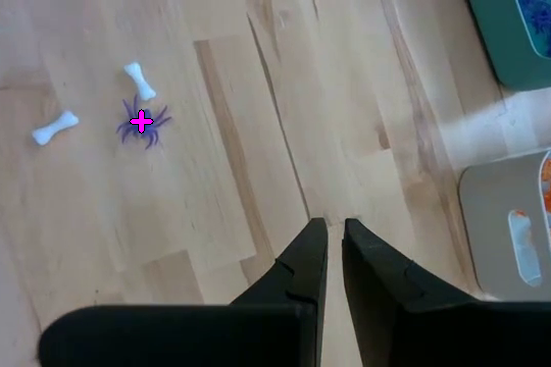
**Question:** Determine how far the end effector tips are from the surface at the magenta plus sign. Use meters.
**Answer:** 0.168 m

